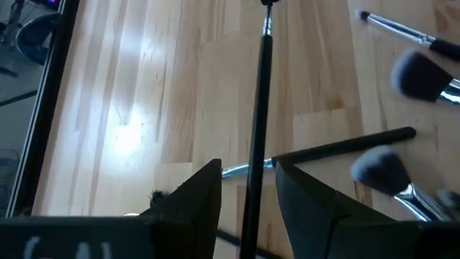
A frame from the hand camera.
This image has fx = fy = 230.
Is the black handle near <446, 49> lost if only the left half of the frame is kept?
Yes.

If the image were cropped to keep only x >= width / 2, would the black handle near <446, 49> be cut out?
No.

Suppose a camera move to centre the dark-handled brush near <422, 81> is too large. Which side of centre will the dark-handled brush near <422, 81> end up on, left or right?
Left.

